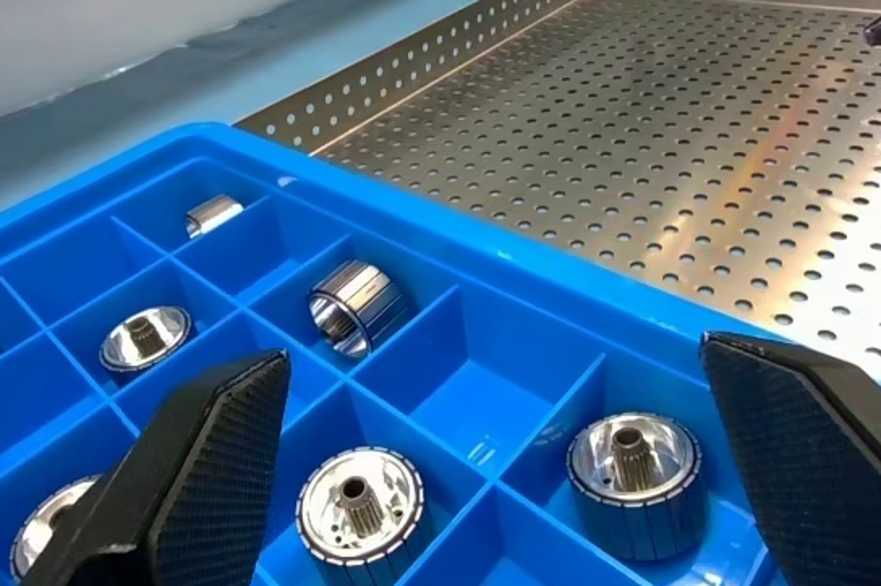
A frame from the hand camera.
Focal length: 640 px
1. The metal roller is the goal: which vertical direction on screen gets the blue tray seen at (527, 342) there?
Options: down | up
down
2. Considering the gripper fingers open to 5 centimetres, is the metal roller too wide to fit between them?
Options: Yes | No
No
3. With the gripper camera fixed, should the metal roller be shifted right or left to centre it horizontally?
Options: right | left
left
